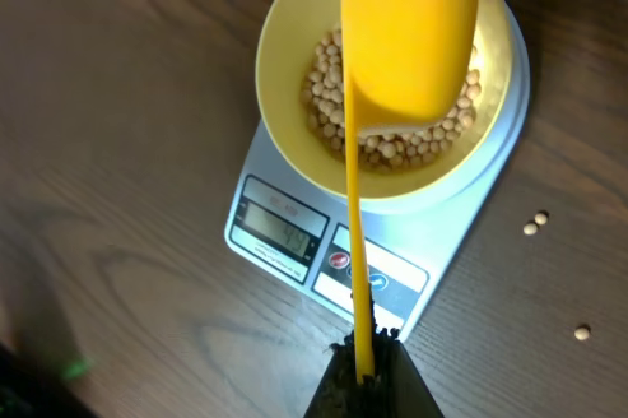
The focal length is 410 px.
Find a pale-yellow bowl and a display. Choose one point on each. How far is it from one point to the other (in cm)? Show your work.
Pale-yellow bowl: at (301, 19), depth ≈ 20.8 cm
Display: at (264, 222), depth ≈ 28.9 cm
Difference across the image ≈ 10.8 cm
Depth difference = 28.9 - 20.8 = 8.1 cm
Straight-line distance = sqrt(difference across the image^2 + depth difference^2) = sqrt(10.8^2 + 8.1^2) = 13.5 cm
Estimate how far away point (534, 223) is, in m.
0.250
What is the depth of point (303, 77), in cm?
22.7
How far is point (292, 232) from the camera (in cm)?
28.3
